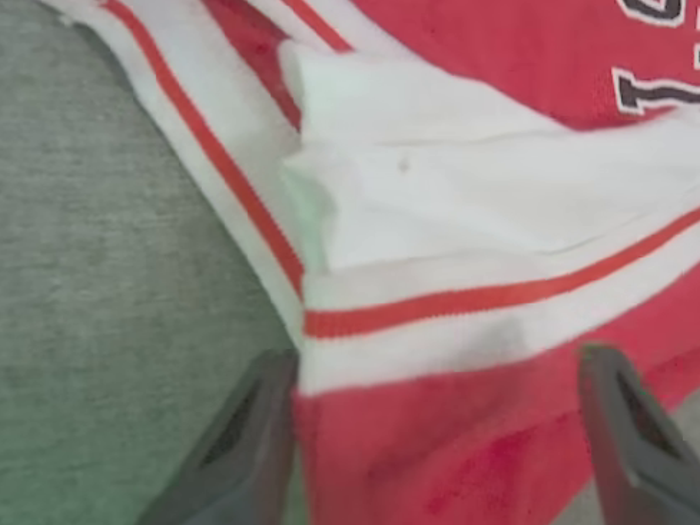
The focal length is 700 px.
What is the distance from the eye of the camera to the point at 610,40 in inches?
7.70

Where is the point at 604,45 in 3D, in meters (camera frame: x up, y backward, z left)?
(0.063, -0.194, -0.074)

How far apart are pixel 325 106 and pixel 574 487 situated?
106 mm

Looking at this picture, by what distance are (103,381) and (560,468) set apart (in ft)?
0.33

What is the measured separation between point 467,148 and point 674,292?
0.07m

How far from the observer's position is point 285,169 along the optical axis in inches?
5.44

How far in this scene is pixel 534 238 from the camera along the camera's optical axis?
0.502 ft

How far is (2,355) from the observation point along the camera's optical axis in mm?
126

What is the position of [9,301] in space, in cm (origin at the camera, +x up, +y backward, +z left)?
(-0.6, -12.8, 5.7)

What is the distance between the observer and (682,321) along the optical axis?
7.06 inches

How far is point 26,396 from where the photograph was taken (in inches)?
4.98

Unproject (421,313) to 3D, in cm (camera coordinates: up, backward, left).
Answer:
(-1.0, -13.4, -1.4)

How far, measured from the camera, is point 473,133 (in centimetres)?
15.4

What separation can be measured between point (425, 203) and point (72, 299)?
67 mm

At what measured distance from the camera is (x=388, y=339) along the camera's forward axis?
131 millimetres

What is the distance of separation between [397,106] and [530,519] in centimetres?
9.5

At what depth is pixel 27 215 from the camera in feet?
0.43
